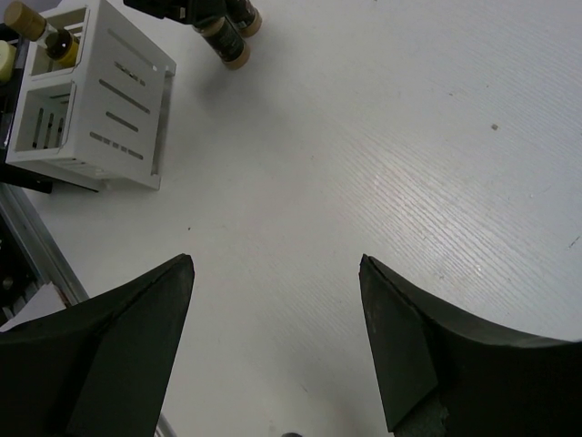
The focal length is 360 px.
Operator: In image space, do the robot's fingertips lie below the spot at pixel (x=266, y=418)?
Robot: No
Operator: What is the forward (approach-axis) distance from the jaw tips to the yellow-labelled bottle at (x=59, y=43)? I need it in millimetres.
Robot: Approx. 320 millimetres
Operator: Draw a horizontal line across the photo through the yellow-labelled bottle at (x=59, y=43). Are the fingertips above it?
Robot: No
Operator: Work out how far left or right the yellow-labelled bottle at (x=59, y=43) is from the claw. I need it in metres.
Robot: 0.254 metres left
